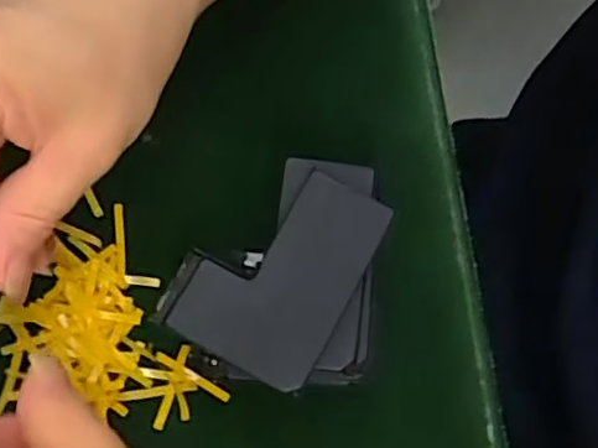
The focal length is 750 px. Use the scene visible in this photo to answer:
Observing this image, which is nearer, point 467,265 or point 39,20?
point 39,20

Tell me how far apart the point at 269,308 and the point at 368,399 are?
0.216ft

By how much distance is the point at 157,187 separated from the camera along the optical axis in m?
0.304

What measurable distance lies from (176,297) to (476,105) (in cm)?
103.6

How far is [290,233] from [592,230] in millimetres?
124

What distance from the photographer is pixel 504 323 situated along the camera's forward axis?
357 mm

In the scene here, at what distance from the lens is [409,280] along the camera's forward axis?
0.312m

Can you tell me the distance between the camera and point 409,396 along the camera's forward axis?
301mm

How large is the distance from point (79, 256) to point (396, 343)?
0.132 metres

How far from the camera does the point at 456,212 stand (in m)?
0.305

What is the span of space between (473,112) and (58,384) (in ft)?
3.593

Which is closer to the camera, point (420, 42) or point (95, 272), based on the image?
point (95, 272)

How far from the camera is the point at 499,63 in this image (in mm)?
1200

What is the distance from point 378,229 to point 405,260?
0.046 meters

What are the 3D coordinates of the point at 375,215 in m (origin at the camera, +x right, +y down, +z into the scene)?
(0.028, -0.003, 0.271)

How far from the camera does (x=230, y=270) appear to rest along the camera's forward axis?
0.873ft

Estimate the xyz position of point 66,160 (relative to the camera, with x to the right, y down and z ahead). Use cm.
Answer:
(-7.0, -1.9, 22.4)

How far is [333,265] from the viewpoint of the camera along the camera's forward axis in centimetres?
26.8

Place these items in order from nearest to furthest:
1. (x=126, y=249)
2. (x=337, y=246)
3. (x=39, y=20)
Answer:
(x=39, y=20) → (x=337, y=246) → (x=126, y=249)

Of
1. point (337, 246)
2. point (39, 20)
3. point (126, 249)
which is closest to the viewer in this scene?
point (39, 20)

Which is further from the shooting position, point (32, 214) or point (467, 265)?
point (467, 265)

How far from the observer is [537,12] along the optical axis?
3.861 ft

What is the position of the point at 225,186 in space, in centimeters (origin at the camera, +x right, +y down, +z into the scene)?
(-3.0, -1.6, 30.8)
